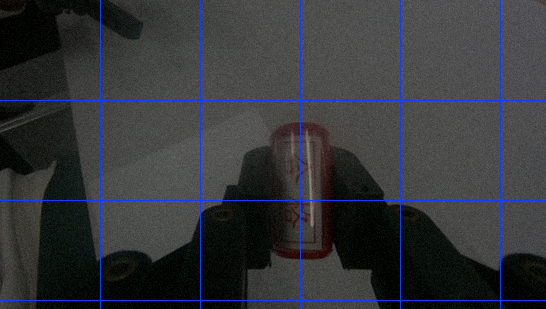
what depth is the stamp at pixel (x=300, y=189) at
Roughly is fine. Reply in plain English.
The stamp at pixel (x=300, y=189) sits about 9 cm away.
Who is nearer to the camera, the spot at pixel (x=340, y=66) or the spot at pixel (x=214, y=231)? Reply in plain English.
Should be the spot at pixel (x=214, y=231).
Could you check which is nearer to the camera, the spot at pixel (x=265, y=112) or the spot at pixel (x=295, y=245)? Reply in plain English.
The spot at pixel (x=295, y=245) sits closer.
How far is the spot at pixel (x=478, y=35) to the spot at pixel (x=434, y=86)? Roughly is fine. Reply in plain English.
~10 cm
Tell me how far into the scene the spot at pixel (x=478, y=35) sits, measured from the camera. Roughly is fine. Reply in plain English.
Approximately 29 cm.
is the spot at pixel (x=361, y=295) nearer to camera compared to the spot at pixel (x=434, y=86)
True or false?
True.
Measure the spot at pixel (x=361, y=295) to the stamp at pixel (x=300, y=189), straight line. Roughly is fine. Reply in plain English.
It's about 13 cm.
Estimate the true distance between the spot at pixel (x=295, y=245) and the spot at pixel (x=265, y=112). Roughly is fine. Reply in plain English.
About 18 cm apart.
